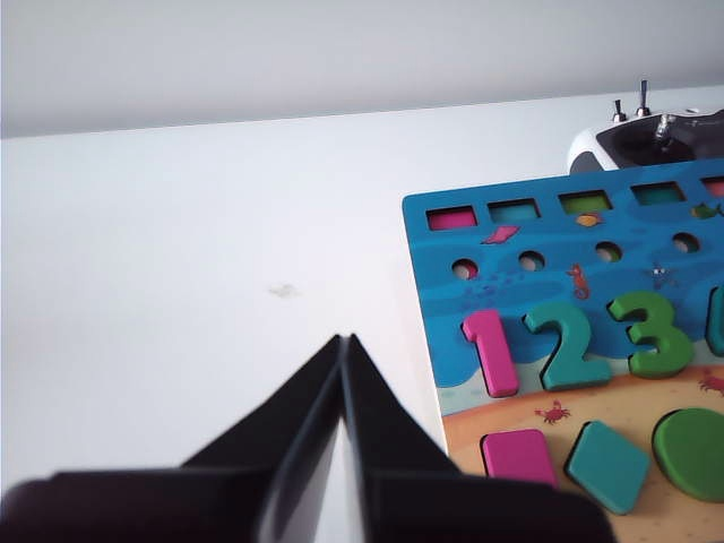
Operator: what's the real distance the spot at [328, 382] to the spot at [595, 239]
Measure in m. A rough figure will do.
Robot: 0.21 meters
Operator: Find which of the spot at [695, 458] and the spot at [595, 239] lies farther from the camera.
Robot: The spot at [595, 239]
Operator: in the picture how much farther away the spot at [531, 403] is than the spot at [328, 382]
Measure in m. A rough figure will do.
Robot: 0.11 meters
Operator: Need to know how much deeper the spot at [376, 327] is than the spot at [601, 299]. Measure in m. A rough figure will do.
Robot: 0.06 meters
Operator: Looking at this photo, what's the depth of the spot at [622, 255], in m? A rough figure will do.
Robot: 0.25 meters
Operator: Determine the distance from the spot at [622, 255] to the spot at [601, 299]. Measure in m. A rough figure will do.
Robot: 0.03 meters
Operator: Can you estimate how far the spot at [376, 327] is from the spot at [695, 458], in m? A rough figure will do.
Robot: 0.16 meters
